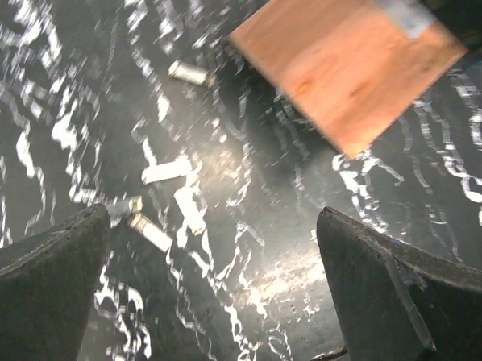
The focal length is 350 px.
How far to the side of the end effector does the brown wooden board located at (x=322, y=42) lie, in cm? right by 13.7
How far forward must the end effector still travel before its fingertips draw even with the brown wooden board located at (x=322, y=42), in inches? 13.0
